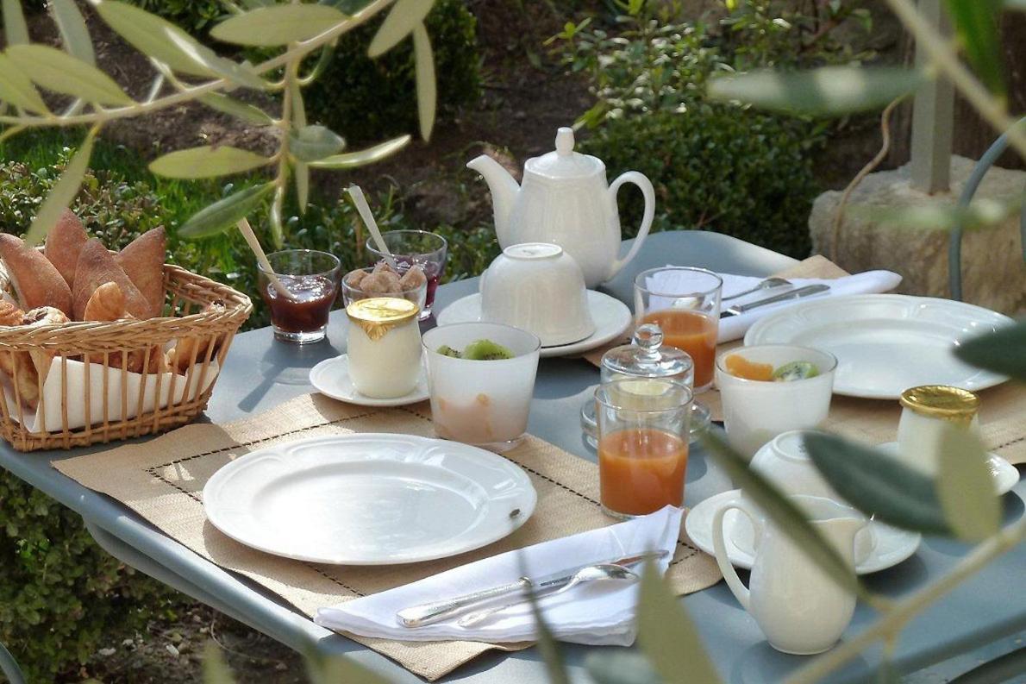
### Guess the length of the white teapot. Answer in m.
Around 0.19 metres.

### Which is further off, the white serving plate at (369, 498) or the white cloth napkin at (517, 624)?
The white serving plate.

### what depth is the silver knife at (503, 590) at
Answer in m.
Around 1.38 metres.

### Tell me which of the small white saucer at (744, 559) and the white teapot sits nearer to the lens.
The small white saucer.

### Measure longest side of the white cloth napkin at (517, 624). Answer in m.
Around 0.24 metres.

